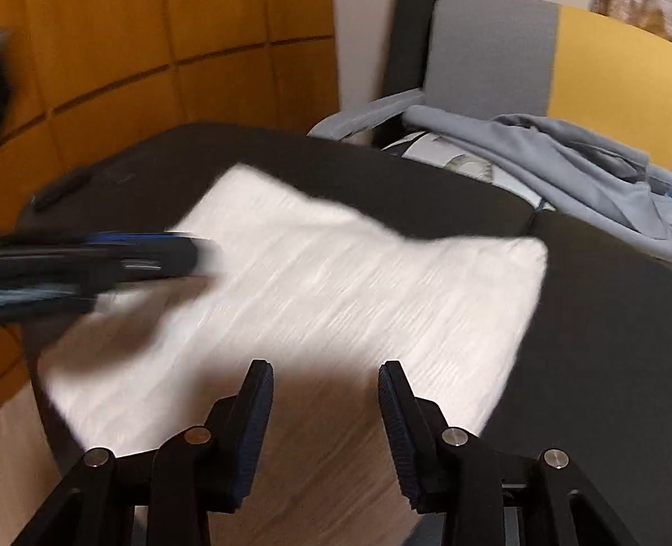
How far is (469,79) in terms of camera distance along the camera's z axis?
0.79 m

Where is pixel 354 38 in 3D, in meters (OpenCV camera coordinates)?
(0.082, -0.933, 1.156)

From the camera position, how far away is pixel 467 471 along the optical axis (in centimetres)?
6.5

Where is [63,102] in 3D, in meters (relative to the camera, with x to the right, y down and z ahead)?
(-0.651, -0.416, 0.567)

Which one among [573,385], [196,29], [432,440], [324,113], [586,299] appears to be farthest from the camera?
[324,113]

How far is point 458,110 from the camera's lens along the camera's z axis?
33.46 inches

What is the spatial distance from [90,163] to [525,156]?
104.5 centimetres

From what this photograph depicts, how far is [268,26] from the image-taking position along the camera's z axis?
0.96m

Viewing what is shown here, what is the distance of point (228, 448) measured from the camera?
7.6 centimetres

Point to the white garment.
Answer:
[336,311]

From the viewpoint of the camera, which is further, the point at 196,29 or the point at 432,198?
the point at 196,29

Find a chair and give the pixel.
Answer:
(619,63)

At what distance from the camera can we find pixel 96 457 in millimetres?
60

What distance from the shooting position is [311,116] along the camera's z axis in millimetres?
1326

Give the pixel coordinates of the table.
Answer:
(636, 362)

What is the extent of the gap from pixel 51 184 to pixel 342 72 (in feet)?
3.87

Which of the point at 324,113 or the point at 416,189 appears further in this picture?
the point at 324,113

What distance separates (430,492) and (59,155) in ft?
3.14

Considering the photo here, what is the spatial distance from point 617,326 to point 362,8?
4.350ft

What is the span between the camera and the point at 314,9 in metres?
1.07

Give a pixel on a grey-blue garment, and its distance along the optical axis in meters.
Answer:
(579, 164), 0.610 meters
